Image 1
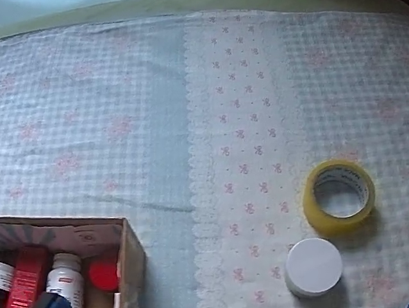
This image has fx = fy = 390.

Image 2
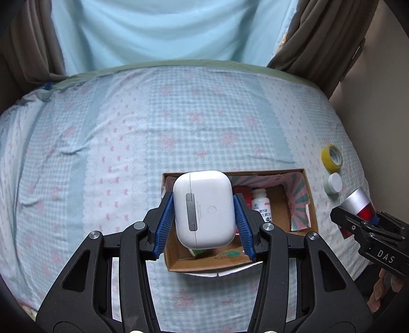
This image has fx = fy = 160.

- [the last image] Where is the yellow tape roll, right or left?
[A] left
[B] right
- [B]
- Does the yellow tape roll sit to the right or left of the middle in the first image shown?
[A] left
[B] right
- [B]
